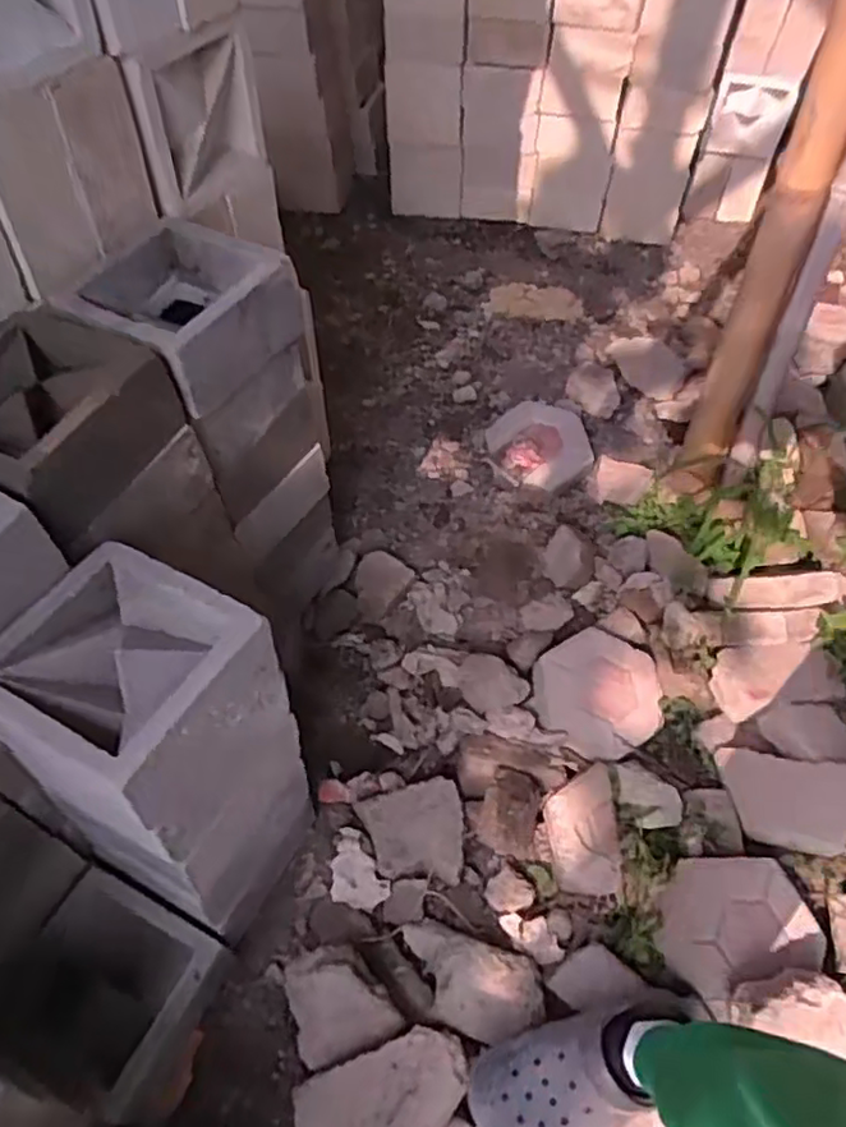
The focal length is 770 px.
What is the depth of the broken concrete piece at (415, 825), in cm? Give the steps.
Opposite edges: (355, 811), (463, 811)
Physical span ≈ 15.8 cm
Span in pixels = 463 − 355 = 108 px
Depth = focal length × physical span ÷ span in pixels = 770 × 15.8 ÷ 108 = 112.6 cm
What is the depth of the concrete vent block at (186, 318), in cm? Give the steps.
Opposite edges: (54, 304), (303, 329)
Physical span ≈ 29.4 cm
Span in pixels = √((303 − 54)² + (329 − 304)²) = 250 px
Depth = focal length × physical span ÷ span in pixels = 770 × 29.4 ÷ 250 = 90.6 cm
